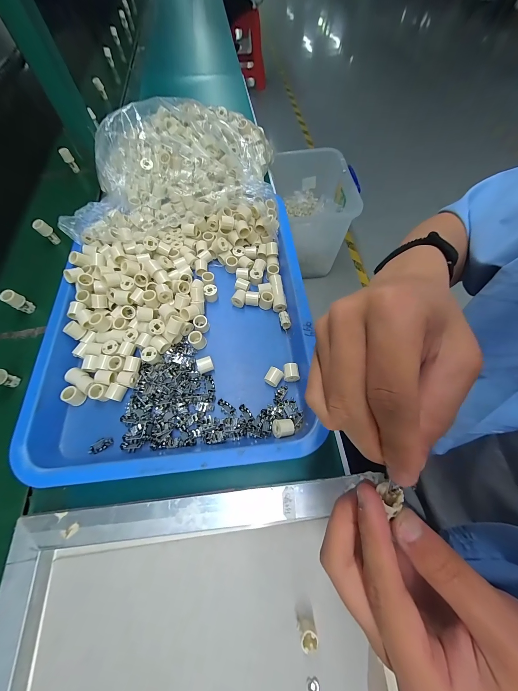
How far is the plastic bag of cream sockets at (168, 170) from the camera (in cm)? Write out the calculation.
Endpoints: (58, 223), (276, 215)
Physical size ~ 38.4 cm
Size in the image = sqrt((276 - 58)**2 + (223 - 215)**2) = 218 px
Focal length ~ 250 px
Depth = focal length * physical size / size in the image = 250 * 38.4 / 218 = 44.0 cm
